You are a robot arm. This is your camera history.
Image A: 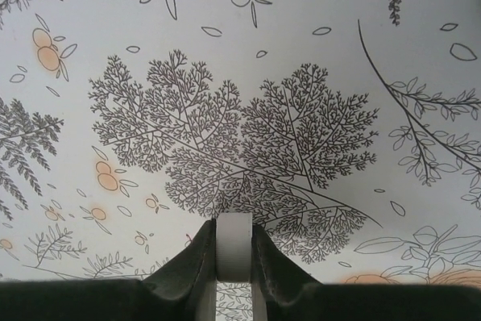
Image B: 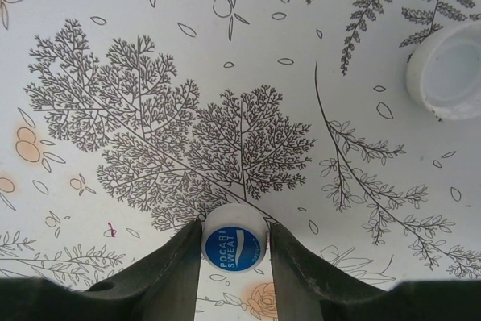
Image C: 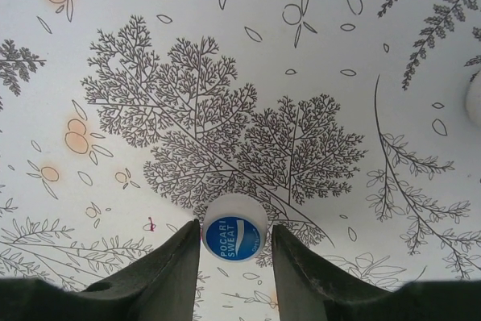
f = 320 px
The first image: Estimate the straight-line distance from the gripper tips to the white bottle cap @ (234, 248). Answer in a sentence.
The fingertips are 2 cm from the white bottle cap @ (234, 248).
